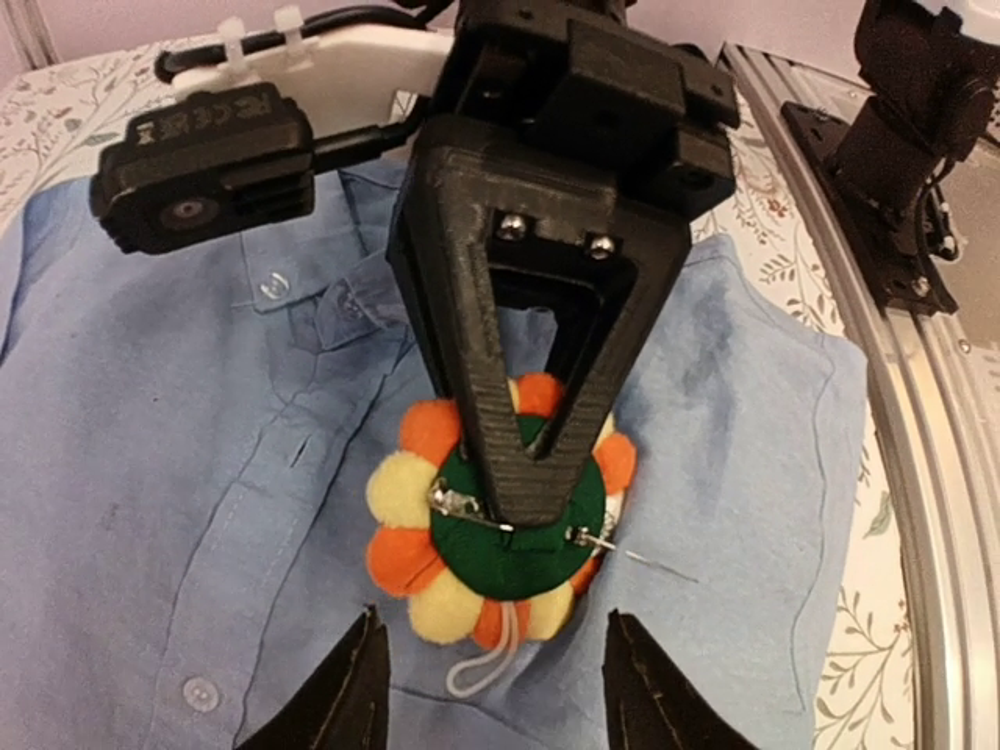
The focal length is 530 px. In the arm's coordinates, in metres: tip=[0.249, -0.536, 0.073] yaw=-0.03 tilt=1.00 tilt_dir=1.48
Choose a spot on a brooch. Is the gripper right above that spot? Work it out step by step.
Brooch: at (496, 530)
Spot straight below the gripper: (490, 640)
Offset right in the image ≈ 0.000 m
Offset up in the image ≈ 0.023 m
Image right, in the arm's axes = (cos(yaw), sin(yaw)) = (cos(-0.03), sin(-0.03)) = (1.000, -0.030)
Image up, in the arm's axes = (-sin(yaw), cos(yaw)) = (0.030, 1.000)
Move = offset right × image right + offset up × image up = 0.000 × (1.000, -0.030) + 0.023 × (0.030, 1.000) = (0.001, 0.023) m
New position = tip + move = (0.249, -0.536) + (0.001, 0.023) = (0.250, -0.513) m
Length of the move = √(0.001² + 0.023²) = 0.023 m
Lined up (within 0.02 m)? 0.023 ≥ 0.02, so no
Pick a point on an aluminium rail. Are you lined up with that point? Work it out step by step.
Aluminium rail: at (922, 471)
Spot straight below the gripper: (490, 640)
Offset right in the image ≈ 0.208 m
Offset up in the image ≈ 0.055 m
Image right, in the arm's axes = (cos(yaw), sin(yaw)) = (cos(-0.03), sin(-0.03)) = (1.000, -0.030)
Image up, in the arm's axes = (-sin(yaw), cos(yaw)) = (0.030, 1.000)
Move = offset right × image right + offset up × image up = 0.208 × (1.000, -0.030) + 0.055 × (0.030, 1.000) = (0.210, 0.049) m
New position = tip + move = (0.249, -0.536) + (0.210, 0.049) = (0.459, -0.487) m
Length of the move = √(0.210² + 0.049²) = 0.216 m
Lined up (within 0.02 m)? 0.216 ≥ 0.02, so no
